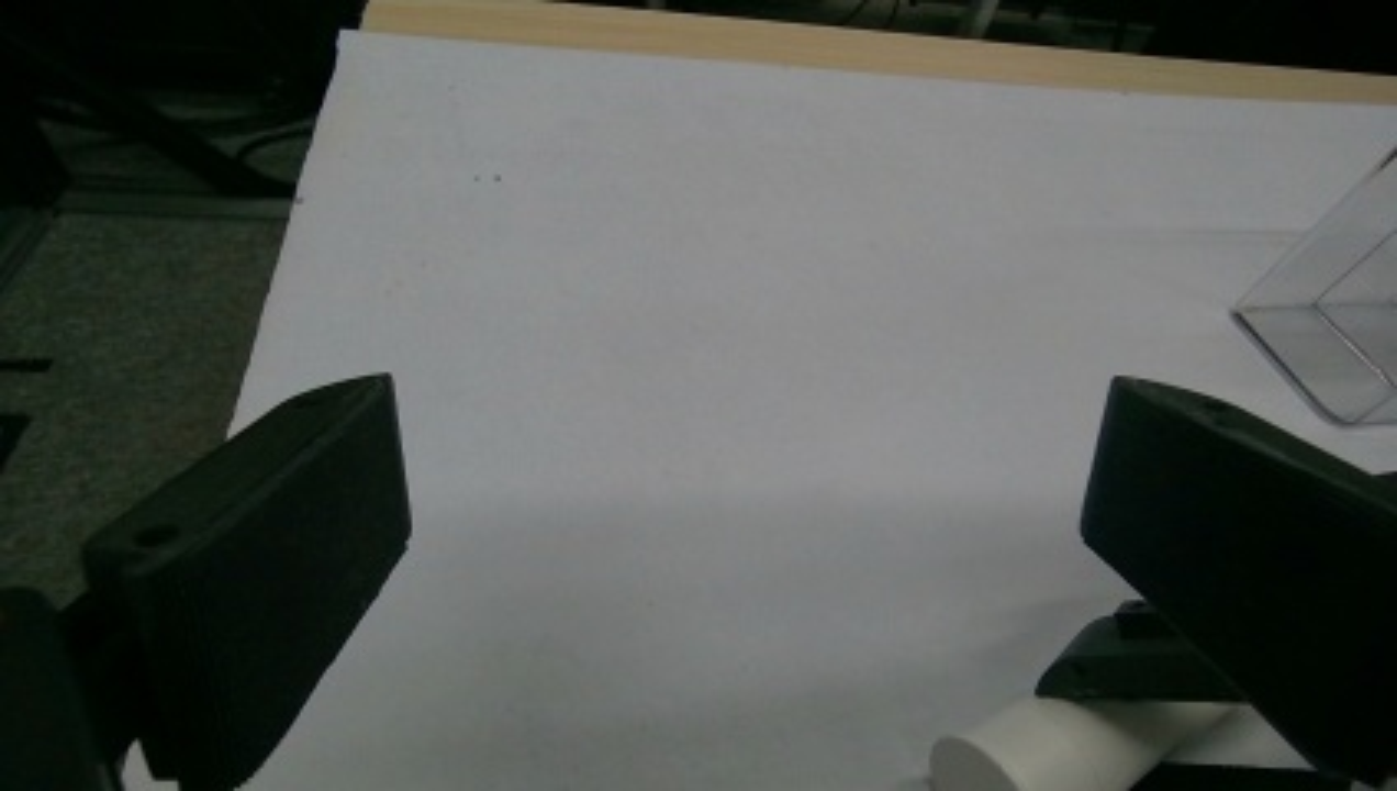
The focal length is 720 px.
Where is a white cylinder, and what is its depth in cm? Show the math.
Position in the image: (1055, 746)
Edges: (934, 744), (1174, 744)
Size in the image = 1174 - 934 = 240 px
Actual size ≈ 4.9 cm
Depth = focal length × actual size / size in the image = 720 × 4.9 / 240 = 14.7 cm
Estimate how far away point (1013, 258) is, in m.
0.279
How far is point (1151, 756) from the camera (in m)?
0.142
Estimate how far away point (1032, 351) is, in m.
0.246
